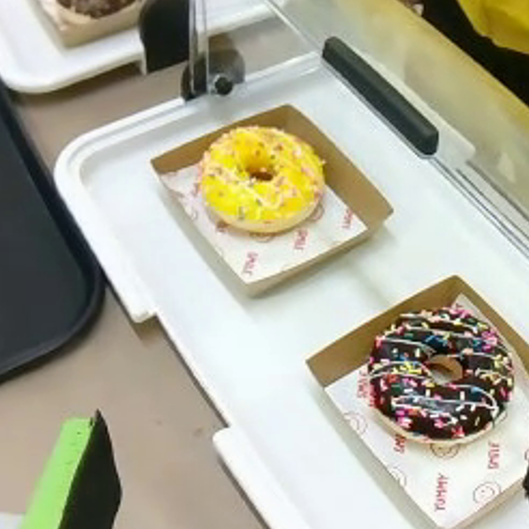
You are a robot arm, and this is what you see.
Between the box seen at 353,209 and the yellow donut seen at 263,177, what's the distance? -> 7.3 centimeters.
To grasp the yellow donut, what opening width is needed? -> 9.1 centimeters.
